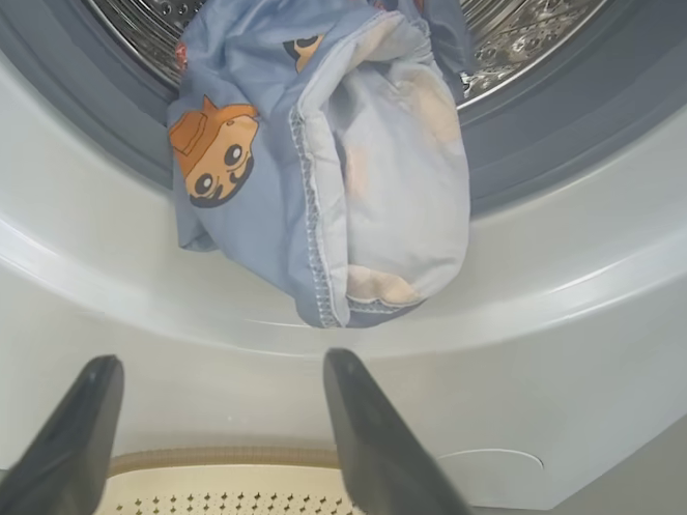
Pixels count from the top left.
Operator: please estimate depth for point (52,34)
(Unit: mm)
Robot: Approximately 184 millimetres
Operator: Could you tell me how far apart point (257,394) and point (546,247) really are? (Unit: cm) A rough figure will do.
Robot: Approximately 18 centimetres
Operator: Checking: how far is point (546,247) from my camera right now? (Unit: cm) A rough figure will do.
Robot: Approximately 29 centimetres
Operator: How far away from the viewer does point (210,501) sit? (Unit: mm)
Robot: Approximately 347 millimetres
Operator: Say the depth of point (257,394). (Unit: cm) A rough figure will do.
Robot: Approximately 32 centimetres
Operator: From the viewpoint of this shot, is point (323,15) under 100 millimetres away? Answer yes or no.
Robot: No
